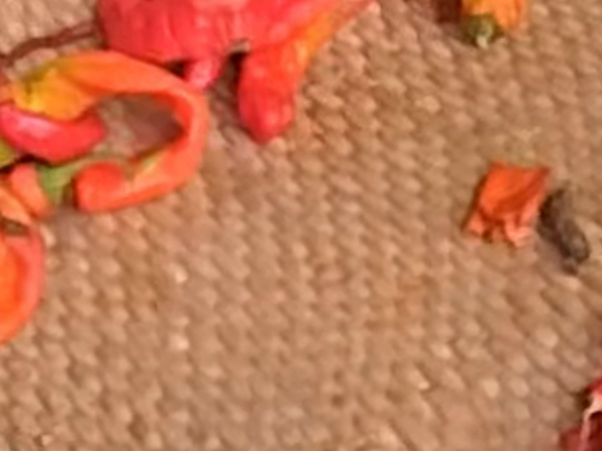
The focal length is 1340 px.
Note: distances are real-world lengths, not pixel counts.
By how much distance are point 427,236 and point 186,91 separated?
0.104 m

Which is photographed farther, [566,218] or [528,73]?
[528,73]

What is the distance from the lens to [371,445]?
1.350ft

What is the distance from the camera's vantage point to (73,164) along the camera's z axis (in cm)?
48.0

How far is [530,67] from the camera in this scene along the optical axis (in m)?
0.540

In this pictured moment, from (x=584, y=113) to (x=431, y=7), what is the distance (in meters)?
0.094

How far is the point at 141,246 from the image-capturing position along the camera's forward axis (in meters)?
0.486

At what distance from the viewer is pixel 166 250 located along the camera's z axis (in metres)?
0.483

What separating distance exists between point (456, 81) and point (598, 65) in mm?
59

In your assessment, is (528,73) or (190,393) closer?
(190,393)

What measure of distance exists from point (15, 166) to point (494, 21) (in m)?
0.199

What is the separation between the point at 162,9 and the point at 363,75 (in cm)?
8.8

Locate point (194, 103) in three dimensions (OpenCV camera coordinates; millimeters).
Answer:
(-39, -45, 493)

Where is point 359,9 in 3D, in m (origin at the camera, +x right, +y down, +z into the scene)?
(0.025, -0.092, 0.566)

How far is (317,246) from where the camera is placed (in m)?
0.477

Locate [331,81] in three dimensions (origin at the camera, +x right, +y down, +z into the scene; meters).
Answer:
(0.012, -0.058, 0.542)

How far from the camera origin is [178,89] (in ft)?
1.618

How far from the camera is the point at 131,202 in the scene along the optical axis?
49.5 centimetres

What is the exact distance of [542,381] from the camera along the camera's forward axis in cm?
42.2

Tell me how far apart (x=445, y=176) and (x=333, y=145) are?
1.89 inches
